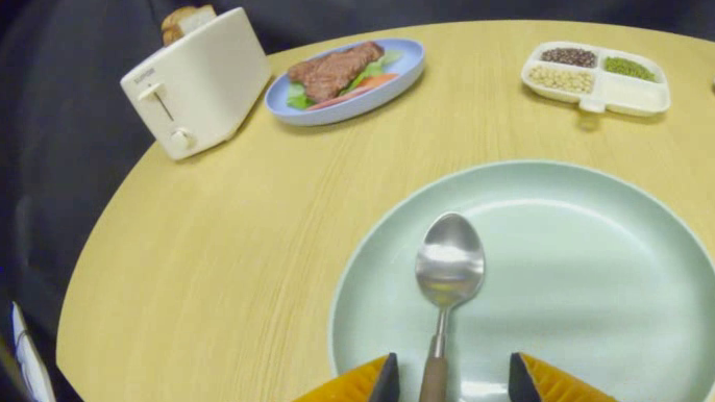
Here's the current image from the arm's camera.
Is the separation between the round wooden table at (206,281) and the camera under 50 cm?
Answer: Yes
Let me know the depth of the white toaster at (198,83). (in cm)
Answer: 32.5 cm
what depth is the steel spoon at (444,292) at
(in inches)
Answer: 6.2 in
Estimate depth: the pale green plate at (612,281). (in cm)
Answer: 13.1 cm
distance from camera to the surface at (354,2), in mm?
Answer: 612 mm
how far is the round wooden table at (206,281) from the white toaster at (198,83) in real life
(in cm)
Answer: 24.2 cm
